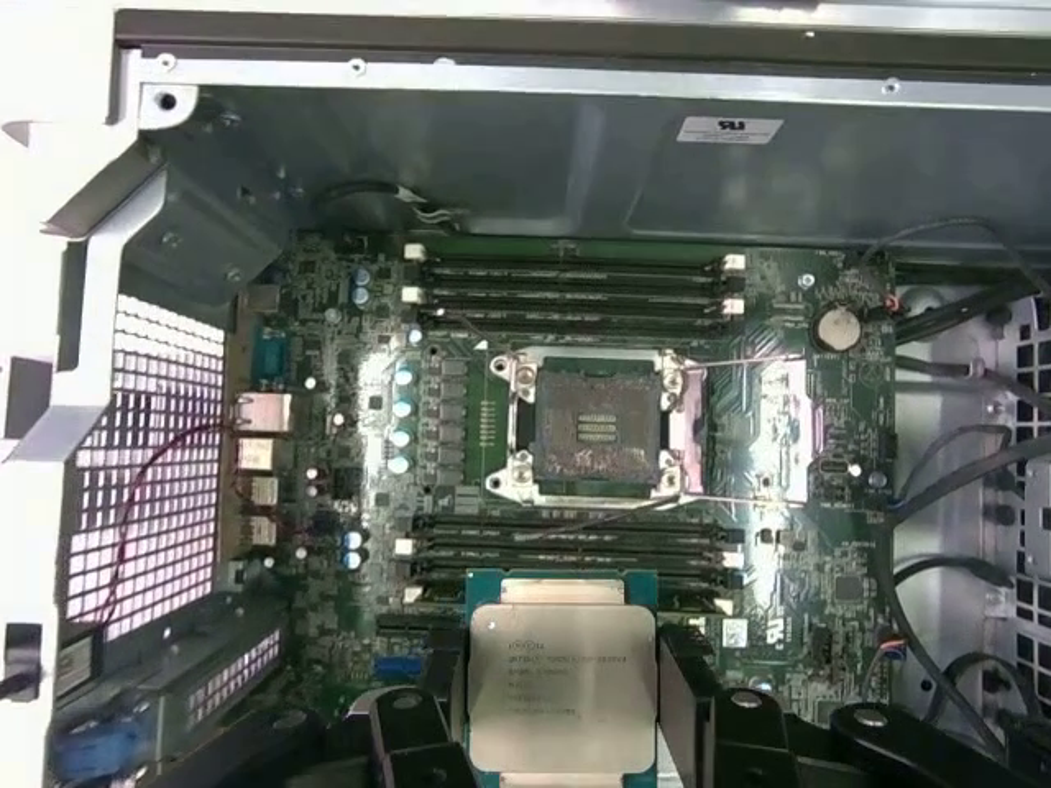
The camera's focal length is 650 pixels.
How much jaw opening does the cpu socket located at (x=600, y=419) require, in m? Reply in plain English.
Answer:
The true width of the cpu socket located at (x=600, y=419) is 0.087m.
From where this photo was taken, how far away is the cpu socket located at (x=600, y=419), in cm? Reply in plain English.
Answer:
The depth of the cpu socket located at (x=600, y=419) is 30.9cm.
